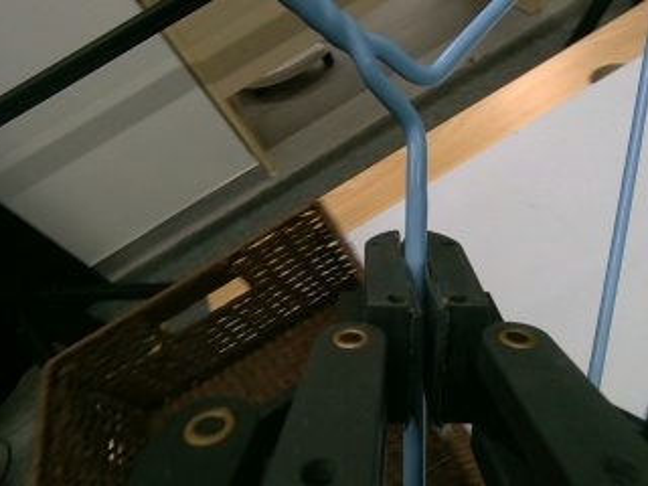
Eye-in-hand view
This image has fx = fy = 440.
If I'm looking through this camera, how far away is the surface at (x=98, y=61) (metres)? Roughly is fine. It's about 0.92 m away.
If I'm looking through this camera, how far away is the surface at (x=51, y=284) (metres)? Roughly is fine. It's about 1.29 m away.
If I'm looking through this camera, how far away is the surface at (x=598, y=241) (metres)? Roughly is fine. It's about 0.36 m away.
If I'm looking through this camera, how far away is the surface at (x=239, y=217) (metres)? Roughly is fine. It's about 1.53 m away.
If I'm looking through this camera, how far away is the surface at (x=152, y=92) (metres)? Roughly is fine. It's about 1.27 m away.
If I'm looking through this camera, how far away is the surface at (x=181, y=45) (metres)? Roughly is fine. It's about 1.24 m away.
